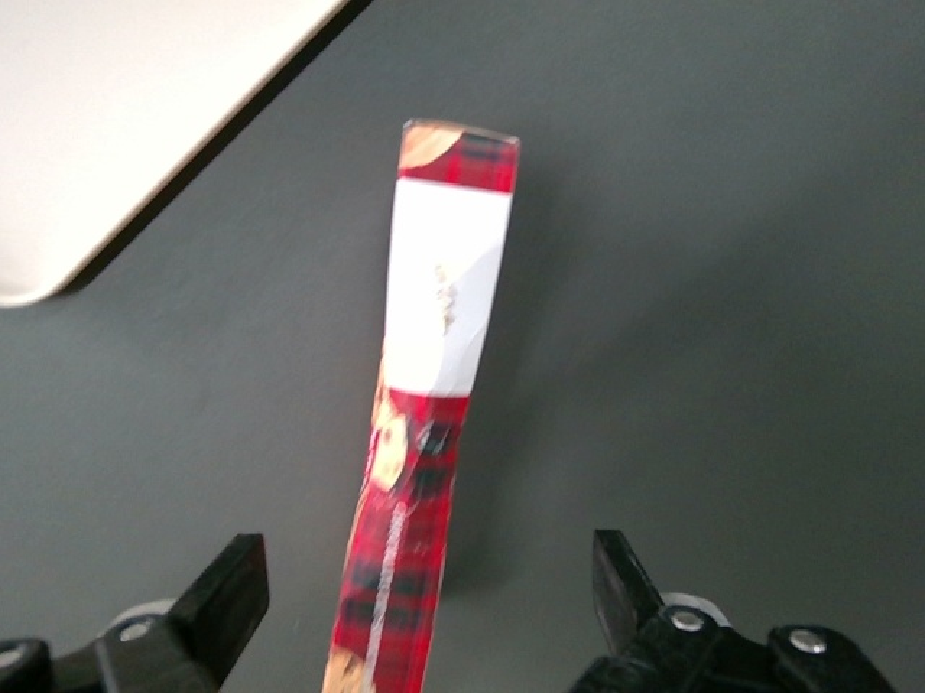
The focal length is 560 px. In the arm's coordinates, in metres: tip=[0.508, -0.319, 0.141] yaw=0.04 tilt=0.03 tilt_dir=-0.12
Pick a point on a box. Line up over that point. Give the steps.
Box: pixel (424, 433)
Where the gripper would land: (428, 486)
Offset right in the picture ≈ -0.001 m
Offset up in the picture ≈ 0.020 m
Picture right, in the arm's axes = (cos(yaw), sin(yaw)) = (cos(0.04), sin(0.04)) = (0.999, 0.040)
Picture up, in the arm's axes = (-sin(yaw), cos(yaw)) = (-0.040, 0.999)
Move = offset right × picture right + offset up × picture up = -0.001 × (0.999, 0.040) + 0.020 × (-0.040, 0.999) = (-0.002, 0.020) m
Target = tip + move = (0.508, -0.319) + (-0.002, 0.020) = (0.506, -0.299) m
Distance to move = √((-0.002)² + 0.020²) = 0.02010 m
Lined up to begin with (within 0.02 m)? 0.02010 ≥ 0.02, so no
